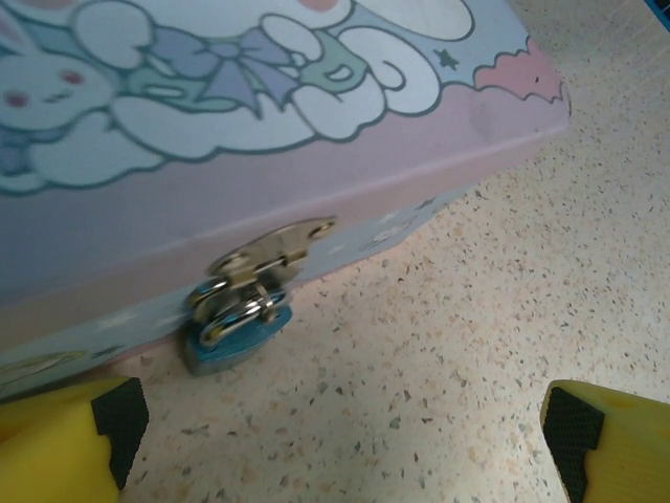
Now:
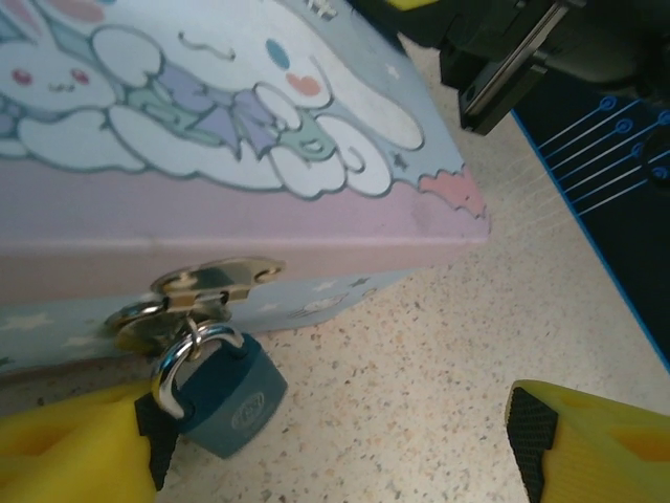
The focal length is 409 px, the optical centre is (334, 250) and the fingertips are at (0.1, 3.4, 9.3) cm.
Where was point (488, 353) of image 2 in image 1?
[570, 237]
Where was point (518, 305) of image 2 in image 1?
[610, 180]
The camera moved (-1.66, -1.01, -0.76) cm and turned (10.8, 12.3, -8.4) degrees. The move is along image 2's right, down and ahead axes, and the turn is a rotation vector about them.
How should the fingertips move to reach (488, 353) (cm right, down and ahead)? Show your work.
In image 1: (570, 237)
Lens distortion: small
With the camera's turn undone = (570, 237) rotated by (-10.8, -12.3, 8.4) degrees = (462, 338)
Parallax in x = 462 - 488 = -26 px
Pixels from centre = 462 - 334 = 128 px
Depth = (focal length * move right - pixels from centre * move ahead) / parallax = (409 * (-1.66) - 128 * (-0.76)) / (-26) = (-678.94 - (-97.28)) / (-26) = -581.66 / (-26) = 22.4 cm
Right of the camera = (x - centre x) * depth / focal length = (488 - 334) * 22.4 / 409 = 8.4 cm
Down from the camera = (y - centre y) * depth / focal length = (353 - 250) * 22.4 / 409 = 5.6 cm
From the fingertips = (right, down, depth) - fingertips = (8.4, 5.6, 22.4) - (0.1, 3.4, 9.3) = (8.3, 2.2, 13.1) cm
Between the fingers? no
